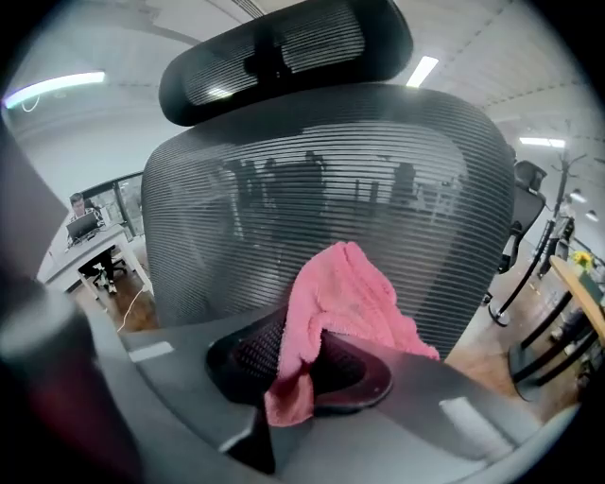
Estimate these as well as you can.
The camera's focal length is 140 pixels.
(1) 3 centimetres: is the surface at (x=372, y=364) farther than that from the camera? Return JSON.
Solution: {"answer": true}
(2) how far the surface at (x=260, y=331) from the surface at (x=342, y=344)
In cm, please. Return JSON.
Solution: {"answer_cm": 4.4}
(3) What's the camera's distance to the surface at (x=260, y=331) in cm? Return JSON.
Solution: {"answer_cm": 6.6}
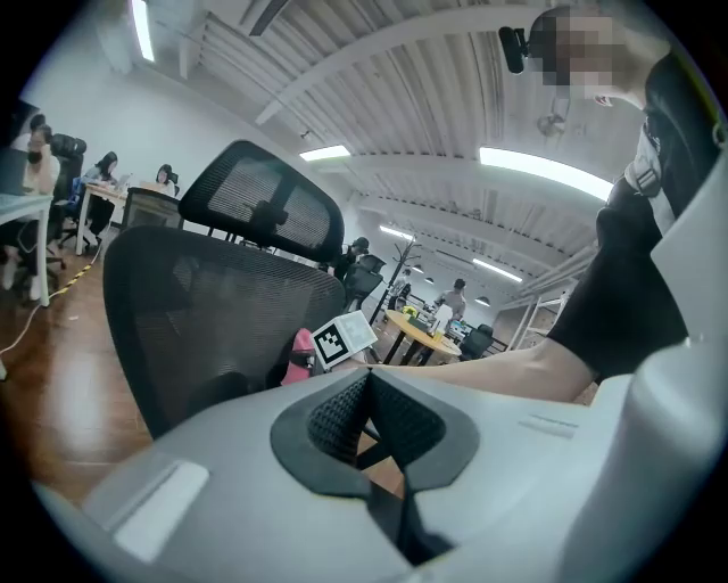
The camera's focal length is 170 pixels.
(4) 20 centimetres: is the cloth seen at (x=303, y=338) farther than that from the camera? Return JSON.
Solution: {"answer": true}
(5) how far the cloth seen at (x=303, y=338) from the backrest seen at (x=217, y=330)
In cm, please. Return JSON.
Solution: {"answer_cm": 18.0}
(6) What's the camera's distance to the surface at (x=379, y=229) in cm? Return JSON.
Solution: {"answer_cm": 455.7}
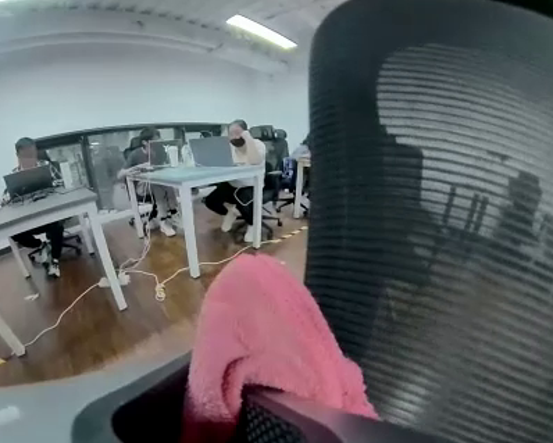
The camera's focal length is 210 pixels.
(7) 21 centimetres: is the pink cloth seen at (x=268, y=320) farther than that from the camera? Return JSON.
Solution: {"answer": false}
(8) how far the surface at (x=97, y=184) from the pink cloth seen at (x=268, y=320)
In cm, please. Return JSON.
Solution: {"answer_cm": 347.0}
(9) What's the camera's distance to the surface at (x=97, y=184) in cm? Return JSON.
Solution: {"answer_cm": 235.9}
